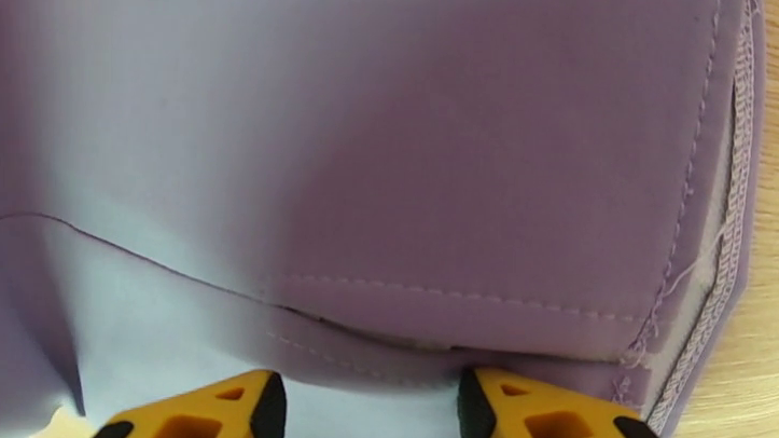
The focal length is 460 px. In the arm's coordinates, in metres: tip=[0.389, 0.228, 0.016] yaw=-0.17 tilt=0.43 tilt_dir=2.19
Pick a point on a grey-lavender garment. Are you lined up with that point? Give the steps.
Grey-lavender garment: at (365, 110)
Where the gripper would land: (380, 387)
Gap right in the picture ≈ -0.002 m
Gap up in the picture ≈ 0.060 m
Picture right, in the arm's axes = (cos(yaw), sin(yaw)) = (cos(-0.17), sin(-0.17)) = (0.986, -0.169)
Picture up, in the arm's axes = (-sin(yaw), cos(yaw)) = (0.169, 0.986)
Move = gap right · picture right + gap up · picture up = -0.002 · (0.986, -0.169) + 0.060 · (0.169, 0.986) = (0.008, 0.059) m
Goal = tip + move = (0.389, 0.228) + (0.008, 0.059) = (0.397, 0.287) m
Distance to move = √(0.008² + 0.059²) = 0.060 m
Lined up (within 0.02 m)? 0.060 ≥ 0.02, so no
